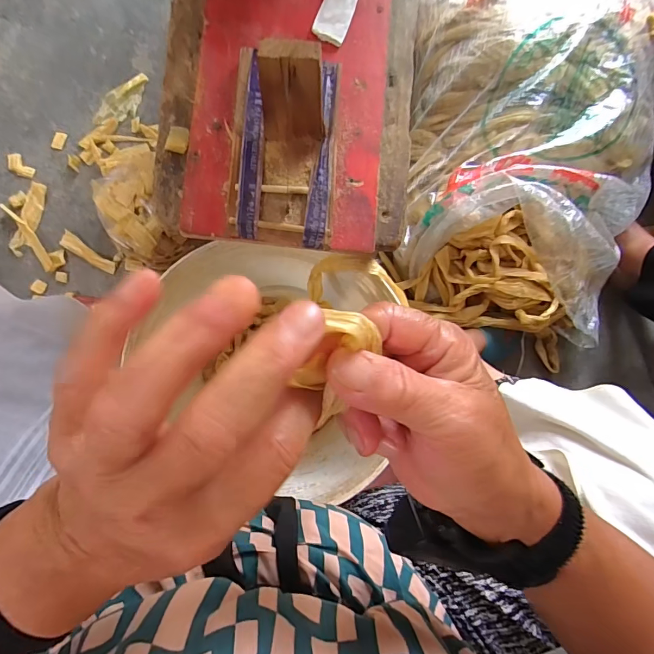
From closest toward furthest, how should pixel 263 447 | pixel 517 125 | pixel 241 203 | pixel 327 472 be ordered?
1. pixel 263 447
2. pixel 241 203
3. pixel 327 472
4. pixel 517 125

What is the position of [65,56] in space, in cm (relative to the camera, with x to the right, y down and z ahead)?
(-51.1, -52.9, 78.0)

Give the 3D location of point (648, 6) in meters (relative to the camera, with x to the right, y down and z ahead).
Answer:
(0.533, -0.530, 0.659)

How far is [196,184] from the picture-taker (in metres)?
0.341

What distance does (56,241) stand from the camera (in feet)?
2.436

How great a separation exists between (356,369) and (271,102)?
240 mm

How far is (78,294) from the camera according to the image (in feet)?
2.430

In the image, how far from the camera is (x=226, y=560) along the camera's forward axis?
0.290m

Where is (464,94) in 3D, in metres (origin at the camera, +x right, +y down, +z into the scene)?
(0.239, -0.403, 0.691)

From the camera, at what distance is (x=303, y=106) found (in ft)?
0.987

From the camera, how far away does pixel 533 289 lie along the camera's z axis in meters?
0.719

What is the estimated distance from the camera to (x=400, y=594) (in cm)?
31.8

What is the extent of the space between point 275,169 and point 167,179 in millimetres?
99

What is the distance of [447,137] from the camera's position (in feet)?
2.367

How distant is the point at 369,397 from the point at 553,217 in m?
0.595

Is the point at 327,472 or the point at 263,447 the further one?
the point at 327,472

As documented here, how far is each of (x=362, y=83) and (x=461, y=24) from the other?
500mm

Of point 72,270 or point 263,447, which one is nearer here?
point 263,447

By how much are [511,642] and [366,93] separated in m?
0.529

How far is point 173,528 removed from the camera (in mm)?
131

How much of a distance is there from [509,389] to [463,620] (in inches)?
10.56

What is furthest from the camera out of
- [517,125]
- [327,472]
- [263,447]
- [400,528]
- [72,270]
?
[72,270]
